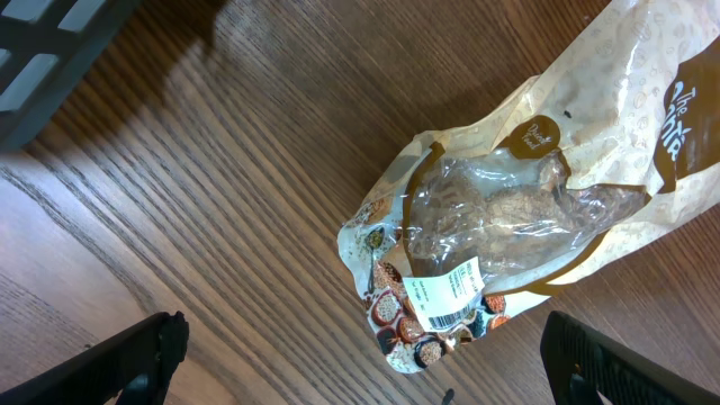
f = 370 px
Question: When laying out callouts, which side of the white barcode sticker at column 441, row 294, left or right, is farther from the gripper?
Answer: right

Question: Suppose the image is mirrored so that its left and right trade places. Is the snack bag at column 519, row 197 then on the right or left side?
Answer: left

